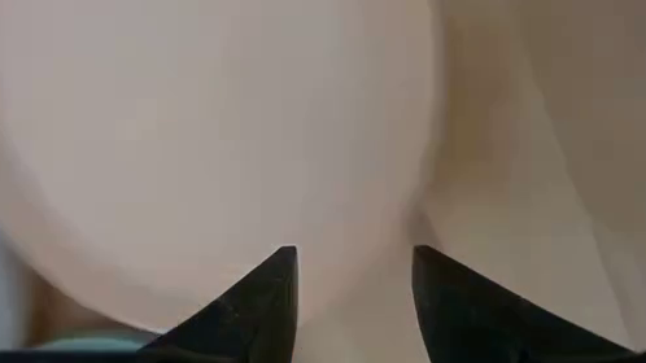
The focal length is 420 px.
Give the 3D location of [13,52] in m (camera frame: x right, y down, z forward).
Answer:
(-0.120, -0.050, 0.161)

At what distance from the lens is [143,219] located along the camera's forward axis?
0.17m

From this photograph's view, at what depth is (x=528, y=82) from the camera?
119mm

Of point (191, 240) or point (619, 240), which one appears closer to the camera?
point (619, 240)

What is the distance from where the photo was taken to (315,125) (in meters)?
0.14

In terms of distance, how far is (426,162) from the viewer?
132 millimetres

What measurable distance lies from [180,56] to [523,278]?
13.6 cm

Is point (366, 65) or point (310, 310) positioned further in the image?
point (310, 310)

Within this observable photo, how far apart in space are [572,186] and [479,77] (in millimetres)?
43

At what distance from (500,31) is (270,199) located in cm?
9.0

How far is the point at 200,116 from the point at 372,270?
0.08 metres

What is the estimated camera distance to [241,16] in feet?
0.44

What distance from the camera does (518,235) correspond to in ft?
0.43

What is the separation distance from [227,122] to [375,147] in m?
0.05

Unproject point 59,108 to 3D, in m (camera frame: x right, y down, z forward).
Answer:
(-0.103, -0.029, 0.163)

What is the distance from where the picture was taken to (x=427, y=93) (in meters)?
0.13

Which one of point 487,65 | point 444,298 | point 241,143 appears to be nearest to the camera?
point 444,298

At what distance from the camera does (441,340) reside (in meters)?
0.09

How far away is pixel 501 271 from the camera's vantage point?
0.14 metres

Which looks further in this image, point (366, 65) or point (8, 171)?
point (8, 171)

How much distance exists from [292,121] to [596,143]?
0.09 meters

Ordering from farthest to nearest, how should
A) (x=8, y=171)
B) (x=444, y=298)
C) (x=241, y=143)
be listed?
(x=8, y=171), (x=241, y=143), (x=444, y=298)

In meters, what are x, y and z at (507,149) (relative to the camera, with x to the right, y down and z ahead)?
(0.055, -0.009, 0.125)
